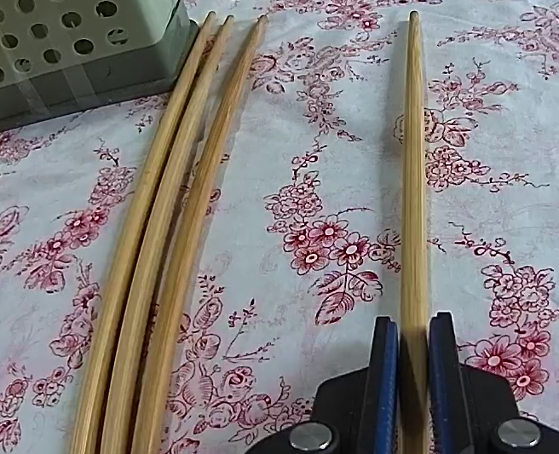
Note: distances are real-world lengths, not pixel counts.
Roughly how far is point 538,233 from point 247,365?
0.090 meters

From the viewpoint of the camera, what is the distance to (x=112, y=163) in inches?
8.06

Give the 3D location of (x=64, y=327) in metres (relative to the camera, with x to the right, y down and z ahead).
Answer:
(-0.072, 0.032, 0.160)

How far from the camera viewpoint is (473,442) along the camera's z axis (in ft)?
0.240

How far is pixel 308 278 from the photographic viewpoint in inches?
5.87

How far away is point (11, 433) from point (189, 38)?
189 mm

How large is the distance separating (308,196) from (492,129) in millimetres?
68

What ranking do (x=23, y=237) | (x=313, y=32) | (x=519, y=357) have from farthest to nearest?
(x=313, y=32), (x=23, y=237), (x=519, y=357)

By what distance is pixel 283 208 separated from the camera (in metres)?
0.168

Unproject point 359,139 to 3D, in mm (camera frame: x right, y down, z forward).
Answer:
(27, -31, 181)

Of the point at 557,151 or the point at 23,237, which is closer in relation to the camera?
the point at 557,151

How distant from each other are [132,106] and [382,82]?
111mm

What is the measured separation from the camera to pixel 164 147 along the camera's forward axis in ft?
0.643

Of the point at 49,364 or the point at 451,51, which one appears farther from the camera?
the point at 451,51

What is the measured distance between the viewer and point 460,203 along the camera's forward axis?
153 millimetres

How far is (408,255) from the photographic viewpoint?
14.2cm

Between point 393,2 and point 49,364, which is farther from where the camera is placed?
point 393,2

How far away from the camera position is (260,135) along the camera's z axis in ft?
0.638

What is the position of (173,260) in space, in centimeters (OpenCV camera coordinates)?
(-3.3, 1.0, 15.8)

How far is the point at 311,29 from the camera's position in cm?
23.5

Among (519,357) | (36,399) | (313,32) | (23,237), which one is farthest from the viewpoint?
(313,32)

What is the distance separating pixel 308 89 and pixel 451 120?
0.194 feet

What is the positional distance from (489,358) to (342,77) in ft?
0.425
